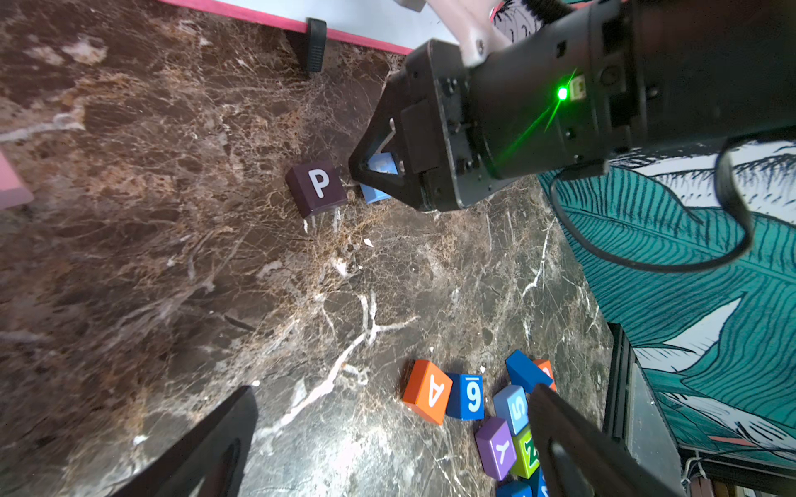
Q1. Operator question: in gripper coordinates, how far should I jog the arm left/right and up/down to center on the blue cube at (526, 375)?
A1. 0.13 m right, 0.14 m down

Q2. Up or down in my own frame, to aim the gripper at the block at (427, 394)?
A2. down

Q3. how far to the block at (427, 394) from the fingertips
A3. 0.11 m

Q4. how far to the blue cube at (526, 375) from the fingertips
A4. 0.23 m

